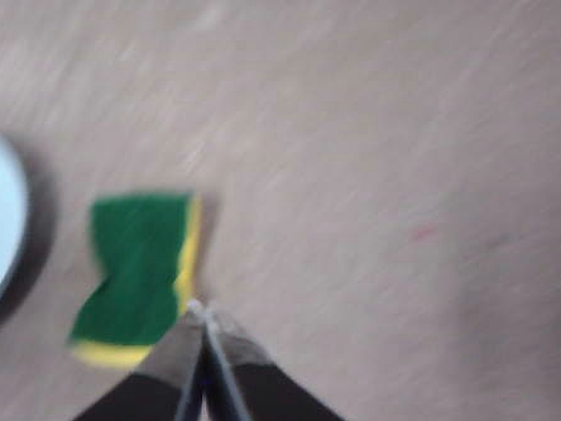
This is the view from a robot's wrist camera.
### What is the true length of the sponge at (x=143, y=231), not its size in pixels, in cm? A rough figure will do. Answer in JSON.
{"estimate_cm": 10}

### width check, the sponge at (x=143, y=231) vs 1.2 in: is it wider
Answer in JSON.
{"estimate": true}

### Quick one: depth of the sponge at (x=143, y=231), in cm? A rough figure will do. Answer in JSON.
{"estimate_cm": 34}

